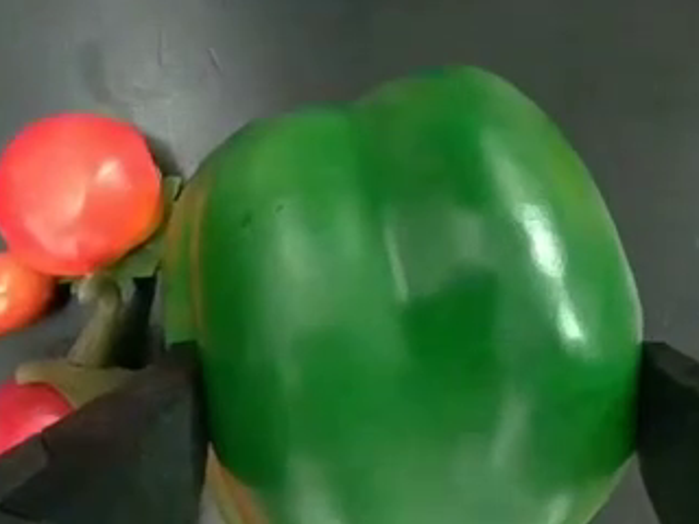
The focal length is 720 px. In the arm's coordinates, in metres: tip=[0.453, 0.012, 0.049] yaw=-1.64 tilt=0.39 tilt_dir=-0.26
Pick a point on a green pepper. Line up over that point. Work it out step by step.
Green pepper: pixel (407, 330)
Where the gripper would land: (438, 382)
Error right in the picture ≈ -0.007 m
Error up in the picture ≈ 0.010 m
Picture right, in the arm's axes = (cos(yaw), sin(yaw)) = (cos(-1.64), sin(-1.64)) = (-0.069, -0.998)
Picture up, in the arm's axes = (-sin(yaw), cos(yaw)) = (0.998, -0.069)
Move = error right × picture right + error up × picture up = -0.007 × (-0.069, -0.998) + 0.010 × (0.998, -0.069) = (0.010, 0.006) m
Goal = tip + move = (0.453, 0.012) + (0.010, 0.006) = (0.463, 0.018) m
Distance to move = √(0.010² + 0.006²) = 0.012 m
Lined up already (within 0.02 m)? 0.012 < 0.02, so yes
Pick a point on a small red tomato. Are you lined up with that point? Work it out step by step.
Small red tomato: pixel (75, 191)
Where the gripper would land: (438, 382)
Error right in the picture ≈ -0.061 m
Error up in the picture ≈ 0.032 m
Picture right, in the arm's axes = (cos(yaw), sin(yaw)) = (cos(-1.64), sin(-1.64)) = (-0.069, -0.998)
Picture up, in the arm's axes = (-sin(yaw), cos(yaw)) = (0.998, -0.069)
Move = error right × picture right + error up × picture up = -0.061 × (-0.069, -0.998) + 0.032 × (0.998, -0.069) = (0.036, 0.059) m
Goal = tip + move = (0.453, 0.012) + (0.036, 0.059) = (0.489, 0.071) m
Distance to move = √(0.036² + 0.059²) = 0.069 m
Lined up (within 0.02 m)? 0.069 ≥ 0.02, so no
